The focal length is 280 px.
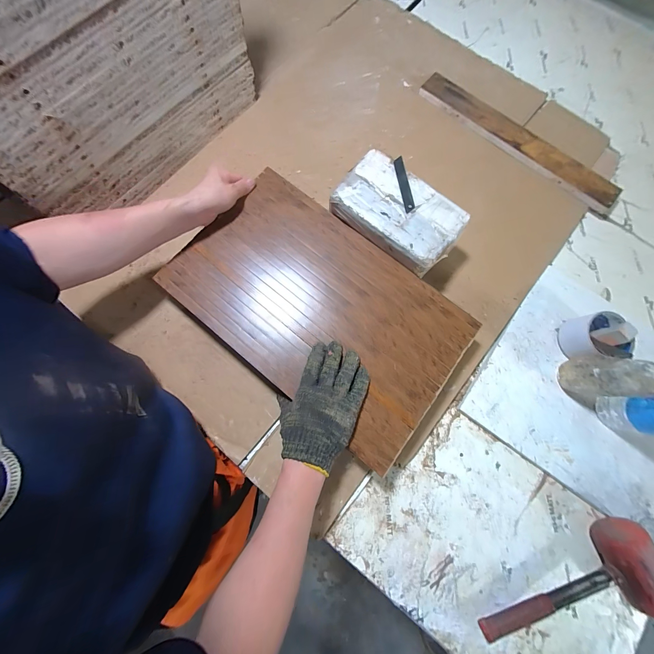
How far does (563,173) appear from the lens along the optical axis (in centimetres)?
56.1

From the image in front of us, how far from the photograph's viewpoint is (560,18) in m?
0.666

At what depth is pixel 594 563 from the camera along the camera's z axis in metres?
0.427

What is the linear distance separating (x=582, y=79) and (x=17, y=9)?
100.6cm

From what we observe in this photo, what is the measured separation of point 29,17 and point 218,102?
0.281 metres

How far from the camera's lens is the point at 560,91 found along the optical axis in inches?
24.61

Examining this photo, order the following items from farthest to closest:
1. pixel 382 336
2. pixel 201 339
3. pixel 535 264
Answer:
pixel 535 264
pixel 201 339
pixel 382 336

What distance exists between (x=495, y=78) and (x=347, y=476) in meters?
0.896

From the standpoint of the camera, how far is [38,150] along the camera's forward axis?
0.376 metres

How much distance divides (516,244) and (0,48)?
0.769 m

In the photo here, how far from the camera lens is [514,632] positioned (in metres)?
0.407

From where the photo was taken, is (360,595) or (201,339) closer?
(201,339)

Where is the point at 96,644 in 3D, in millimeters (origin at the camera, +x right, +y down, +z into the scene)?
(-146, 202, 177)

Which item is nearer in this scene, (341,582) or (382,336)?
(382,336)

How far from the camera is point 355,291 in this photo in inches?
17.83

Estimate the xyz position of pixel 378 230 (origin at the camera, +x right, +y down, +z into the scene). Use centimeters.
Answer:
(8.1, -15.3, 44.1)

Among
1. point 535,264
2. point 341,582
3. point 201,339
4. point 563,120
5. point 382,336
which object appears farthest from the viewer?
point 341,582

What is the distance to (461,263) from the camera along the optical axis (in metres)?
0.530

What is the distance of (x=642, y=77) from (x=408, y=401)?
0.941m

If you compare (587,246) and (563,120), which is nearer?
(587,246)

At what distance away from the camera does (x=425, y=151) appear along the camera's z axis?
58.0 cm

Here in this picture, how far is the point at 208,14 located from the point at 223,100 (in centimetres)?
12.1

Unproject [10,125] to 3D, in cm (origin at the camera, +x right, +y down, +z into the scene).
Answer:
(-39.0, -24.8, 34.2)
